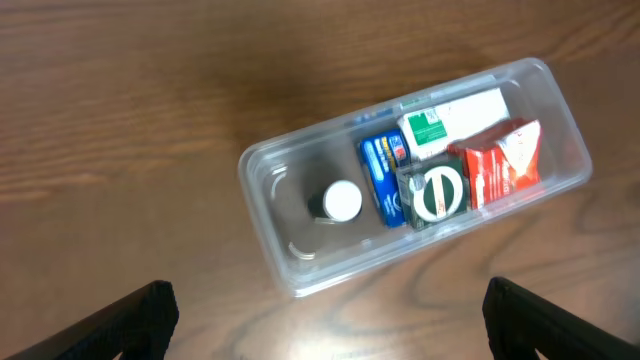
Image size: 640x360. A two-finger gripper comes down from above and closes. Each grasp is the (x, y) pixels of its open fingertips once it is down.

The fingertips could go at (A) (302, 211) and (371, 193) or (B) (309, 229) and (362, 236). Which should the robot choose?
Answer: A

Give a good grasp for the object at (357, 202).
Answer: [[322, 177], [352, 231]]

